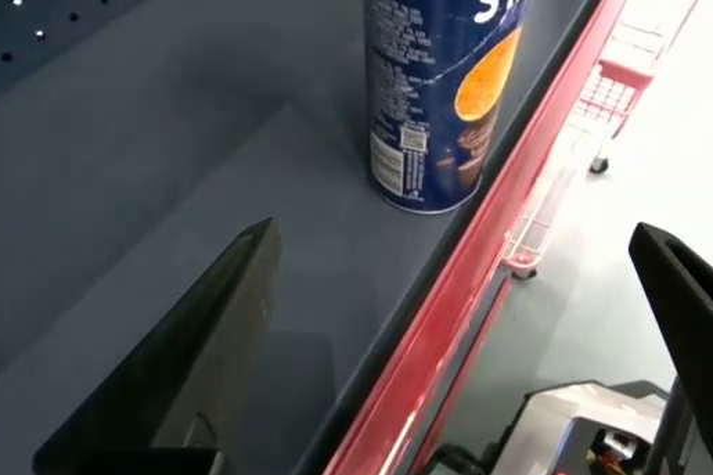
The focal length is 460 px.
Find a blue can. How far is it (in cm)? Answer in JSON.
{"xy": [442, 42], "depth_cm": 17.1}
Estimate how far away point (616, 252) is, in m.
1.385
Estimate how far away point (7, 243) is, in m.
0.234
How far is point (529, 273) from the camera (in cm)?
131.4
